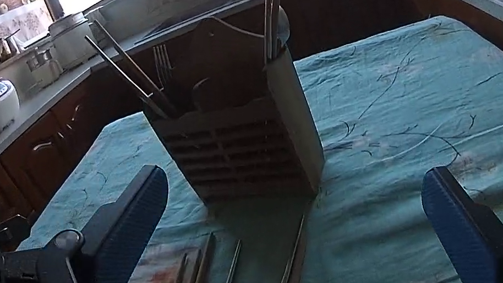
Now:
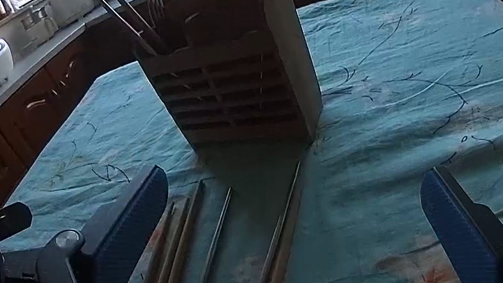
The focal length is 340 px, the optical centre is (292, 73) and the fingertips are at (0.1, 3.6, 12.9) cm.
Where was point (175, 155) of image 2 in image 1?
[186, 208]
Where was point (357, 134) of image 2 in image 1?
[357, 188]
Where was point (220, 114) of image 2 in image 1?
[228, 172]
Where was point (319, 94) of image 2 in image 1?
[321, 151]
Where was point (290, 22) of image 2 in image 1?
[292, 88]
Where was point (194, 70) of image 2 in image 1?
[203, 132]
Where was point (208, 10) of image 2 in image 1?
[215, 76]
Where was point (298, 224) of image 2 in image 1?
[303, 274]
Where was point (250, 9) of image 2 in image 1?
[254, 77]
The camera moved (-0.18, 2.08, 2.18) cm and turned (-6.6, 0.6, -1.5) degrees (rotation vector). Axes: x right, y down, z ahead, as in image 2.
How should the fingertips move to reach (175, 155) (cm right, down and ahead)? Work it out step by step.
In image 1: (186, 208)
Lens distortion: too large to triangulate
Estimated depth ≈ 35.2 cm
Right of the camera ≈ -12.8 cm
Down from the camera ≈ 9.0 cm
Offset = (right, down, depth) − fingertips = (-12.8, 9.0, 35.2) − (0.1, 3.6, 12.9) = (-12.9, 5.4, 22.3) cm
Between the fingers? no
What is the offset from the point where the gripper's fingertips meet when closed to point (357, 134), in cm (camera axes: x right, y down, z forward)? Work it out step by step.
In image 1: (357, 188)
Lens distortion: too large to triangulate
Estimated depth ≈ 29.1 cm
Right of the camera ≈ 5.8 cm
Down from the camera ≈ 5.3 cm
Offset = (right, down, depth) − fingertips = (5.8, 5.3, 29.1) − (0.1, 3.6, 12.9) = (5.7, 1.7, 16.2) cm
Between the fingers? no
